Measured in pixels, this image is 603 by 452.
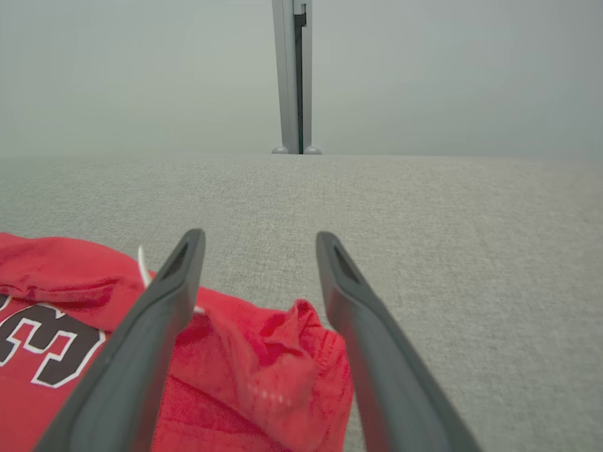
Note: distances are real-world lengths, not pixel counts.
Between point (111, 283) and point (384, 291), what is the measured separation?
169mm

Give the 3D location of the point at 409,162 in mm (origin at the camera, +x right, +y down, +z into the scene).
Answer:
(119, -72, 359)

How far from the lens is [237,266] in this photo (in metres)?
0.213

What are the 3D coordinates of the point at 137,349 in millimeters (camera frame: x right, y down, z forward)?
(-35, 26, 61)

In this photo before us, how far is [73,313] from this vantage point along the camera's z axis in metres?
0.173

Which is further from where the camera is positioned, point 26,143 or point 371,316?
point 26,143

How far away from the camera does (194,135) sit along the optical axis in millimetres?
683

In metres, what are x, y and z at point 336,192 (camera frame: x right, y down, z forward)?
(0.032, -0.032, 0.293)

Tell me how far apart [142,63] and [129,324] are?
70.4cm

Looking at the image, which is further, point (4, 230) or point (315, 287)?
point (4, 230)

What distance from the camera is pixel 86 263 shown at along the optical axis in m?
0.184

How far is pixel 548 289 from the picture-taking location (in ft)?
0.660

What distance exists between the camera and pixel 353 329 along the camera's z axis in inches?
3.06

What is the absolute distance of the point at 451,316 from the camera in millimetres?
185

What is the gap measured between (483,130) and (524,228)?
0.421 metres

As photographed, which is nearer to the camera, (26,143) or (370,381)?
(370,381)

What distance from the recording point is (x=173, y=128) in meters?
0.677

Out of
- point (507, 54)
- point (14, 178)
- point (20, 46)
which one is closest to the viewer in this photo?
point (14, 178)

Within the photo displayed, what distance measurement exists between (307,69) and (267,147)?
0.589ft

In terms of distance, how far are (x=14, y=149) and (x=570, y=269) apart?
118.5 centimetres

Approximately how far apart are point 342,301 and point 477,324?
0.442 ft

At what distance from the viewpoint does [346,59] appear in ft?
1.810

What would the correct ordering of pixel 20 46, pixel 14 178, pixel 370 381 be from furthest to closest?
pixel 20 46, pixel 14 178, pixel 370 381
